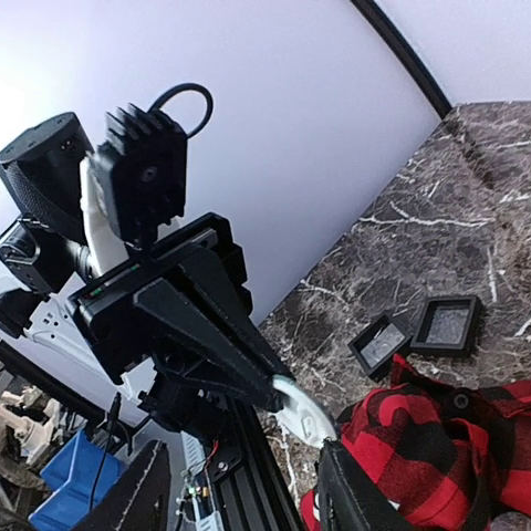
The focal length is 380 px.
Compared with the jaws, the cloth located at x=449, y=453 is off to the right.
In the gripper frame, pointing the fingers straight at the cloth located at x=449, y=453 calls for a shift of 11.3 cm to the right and 7.9 cm down.
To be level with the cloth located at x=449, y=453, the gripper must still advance 4.7 cm.
